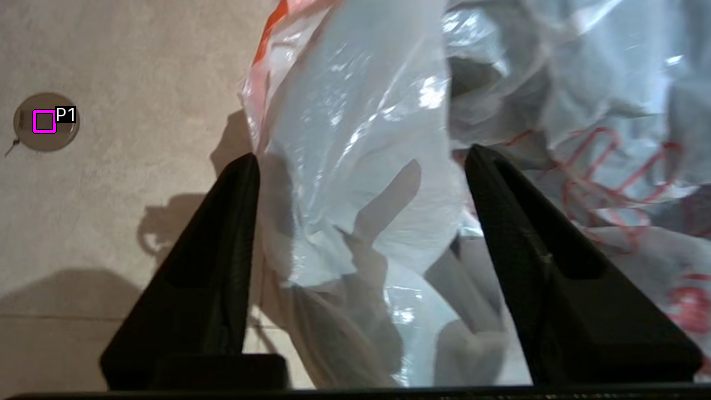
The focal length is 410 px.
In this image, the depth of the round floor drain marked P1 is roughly 0.40 metres.
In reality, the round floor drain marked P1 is 0.06 metres wide.
